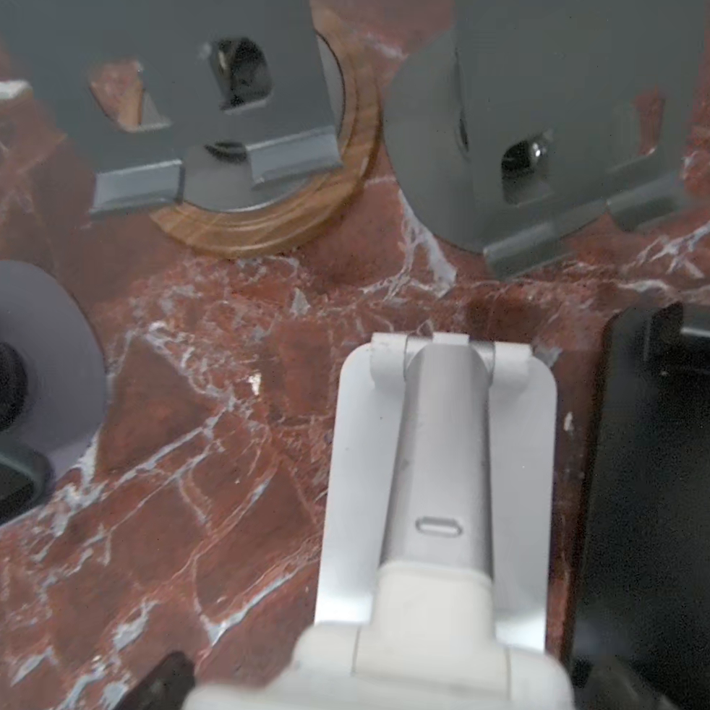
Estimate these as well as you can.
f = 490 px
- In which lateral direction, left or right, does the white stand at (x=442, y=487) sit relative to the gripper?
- Confirmed: right.
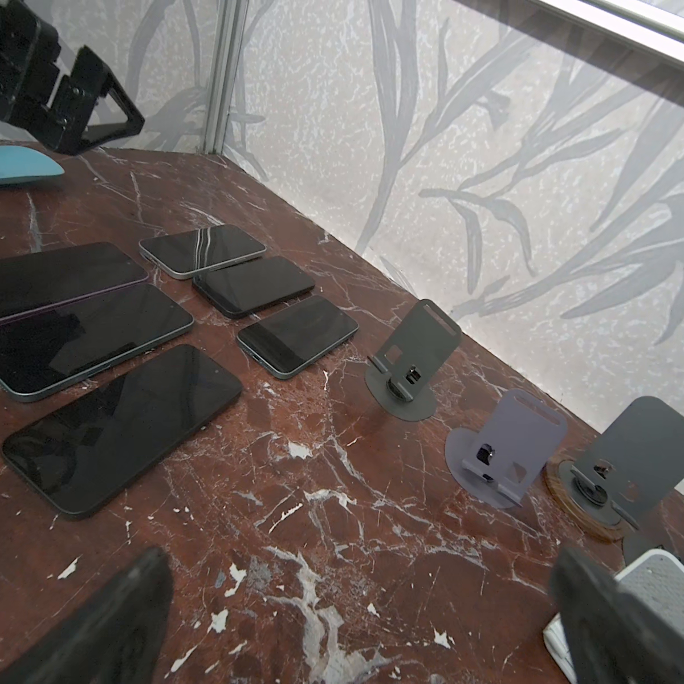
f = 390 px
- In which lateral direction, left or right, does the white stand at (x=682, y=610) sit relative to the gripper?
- Confirmed: right.
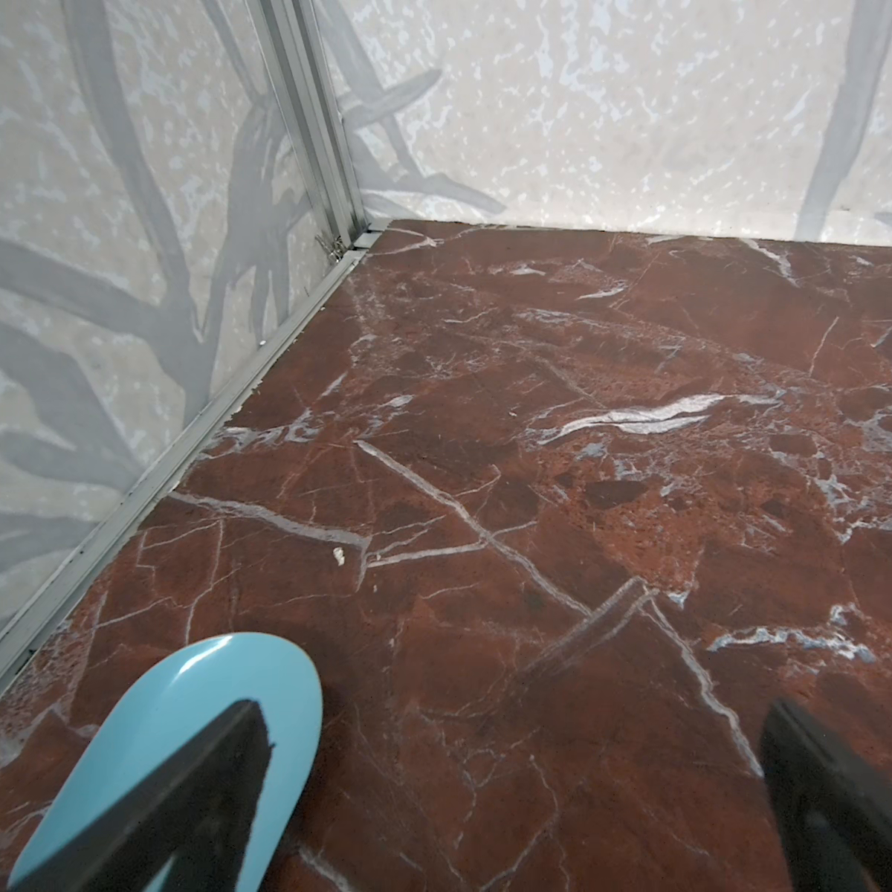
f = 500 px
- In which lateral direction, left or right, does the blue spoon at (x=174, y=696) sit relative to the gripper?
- Confirmed: left.
